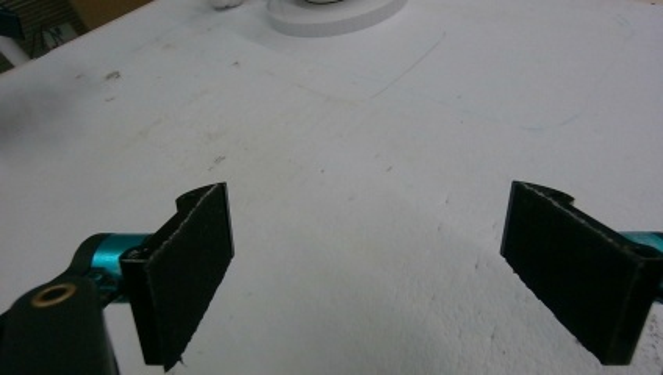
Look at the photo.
- Along the viewing direction, how far away is the point at (440, 191)? I need it in inches. Answer in a sentence.
- The estimated depth of the point at (440, 191) from the camera is 8.0 inches.
- The point at (225, 317) is how far from the point at (299, 132)? I need it in inches. Answer in a sentence.
- The vector from the point at (299, 132) to the point at (225, 317) has a length of 5.6 inches.
- In three-dimensional space, how far apart are the point at (468, 199) and the point at (440, 191)? I need it in inches. Answer in a sentence.
- The 3D distance between the point at (468, 199) and the point at (440, 191) comes to 0.6 inches.
- Which has the larger depth value, the point at (247, 105) or the point at (632, 172)? Answer in a sentence.
- Of the point at (247, 105) and the point at (632, 172), the one sitting further away is the point at (247, 105).
